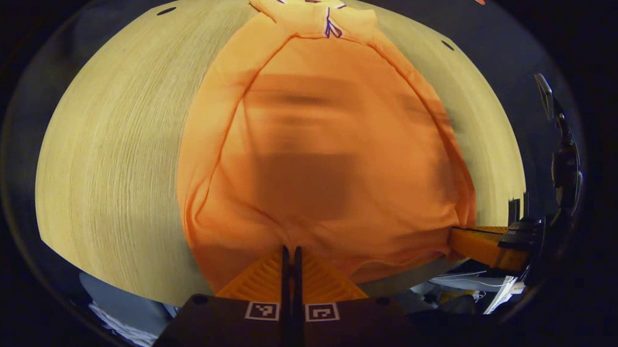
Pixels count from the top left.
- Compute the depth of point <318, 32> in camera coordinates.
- ~8.9 in
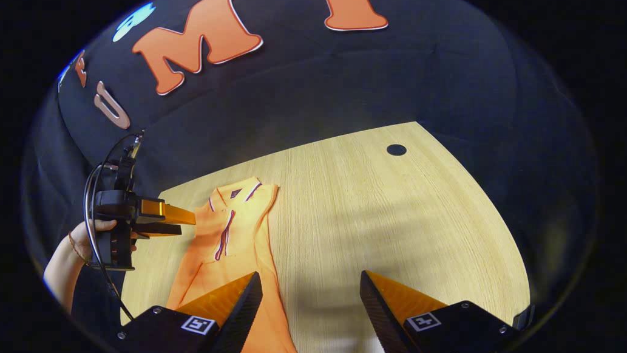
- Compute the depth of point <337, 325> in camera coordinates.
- ~7.9 in
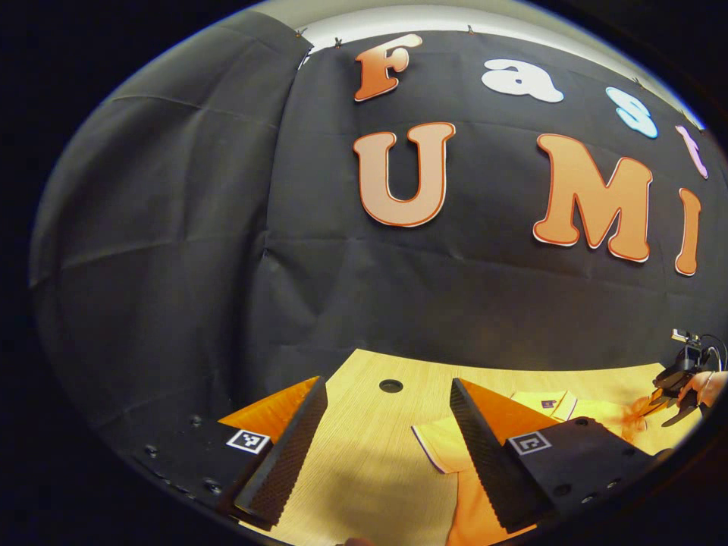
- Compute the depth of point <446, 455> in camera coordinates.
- ~10.7 in
